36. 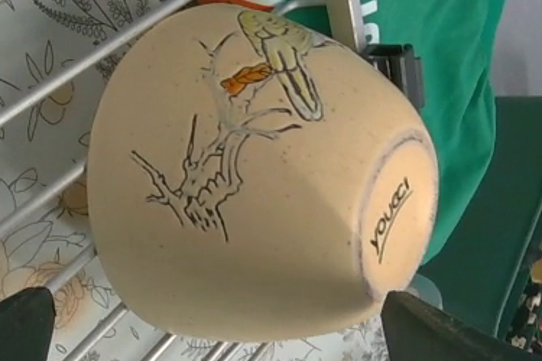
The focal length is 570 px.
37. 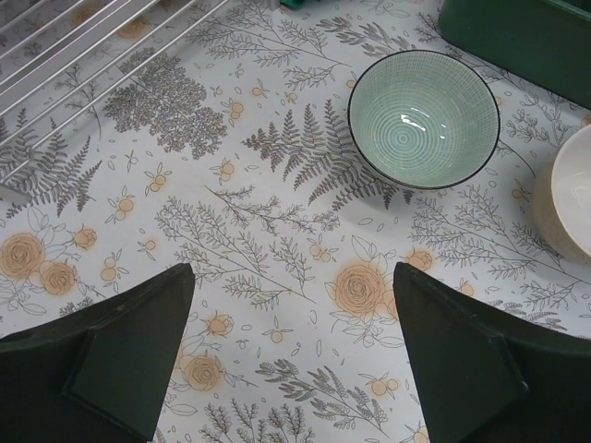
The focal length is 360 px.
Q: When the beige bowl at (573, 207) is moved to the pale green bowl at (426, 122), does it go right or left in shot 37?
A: Left
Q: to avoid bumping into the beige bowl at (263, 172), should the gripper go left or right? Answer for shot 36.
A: Left
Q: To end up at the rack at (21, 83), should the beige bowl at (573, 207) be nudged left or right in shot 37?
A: Left
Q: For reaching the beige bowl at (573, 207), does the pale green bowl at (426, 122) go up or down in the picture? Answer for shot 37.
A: Down
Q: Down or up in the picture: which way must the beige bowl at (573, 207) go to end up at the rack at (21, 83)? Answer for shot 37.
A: Up
